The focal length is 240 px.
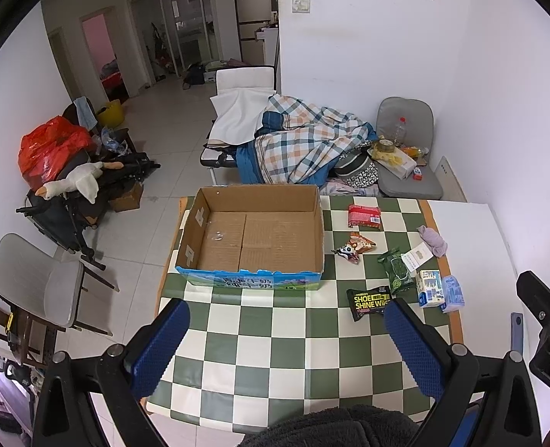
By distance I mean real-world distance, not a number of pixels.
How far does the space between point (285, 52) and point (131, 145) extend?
1.71 m

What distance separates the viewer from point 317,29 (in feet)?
2.76

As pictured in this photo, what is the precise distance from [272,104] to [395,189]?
0.79 meters

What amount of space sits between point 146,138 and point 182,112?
58.6 centimetres

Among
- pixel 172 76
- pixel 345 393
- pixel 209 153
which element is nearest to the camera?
pixel 345 393

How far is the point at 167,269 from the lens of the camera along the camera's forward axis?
613 mm

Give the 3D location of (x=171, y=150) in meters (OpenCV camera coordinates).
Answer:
(-1.042, -0.727, 2.124)

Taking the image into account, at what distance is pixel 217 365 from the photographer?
45.6 centimetres

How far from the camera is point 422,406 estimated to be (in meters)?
0.34

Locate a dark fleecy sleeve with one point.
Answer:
(323, 437)

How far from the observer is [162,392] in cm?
40.9

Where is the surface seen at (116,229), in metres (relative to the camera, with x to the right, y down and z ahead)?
(-1.292, 0.042, 1.603)

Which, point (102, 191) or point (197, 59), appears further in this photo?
point (197, 59)

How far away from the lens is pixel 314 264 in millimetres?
579

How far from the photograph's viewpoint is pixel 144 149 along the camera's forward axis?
2.21 meters

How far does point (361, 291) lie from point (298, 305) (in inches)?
6.08

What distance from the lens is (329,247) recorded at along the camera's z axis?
2.014 ft

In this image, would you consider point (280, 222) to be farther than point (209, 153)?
No
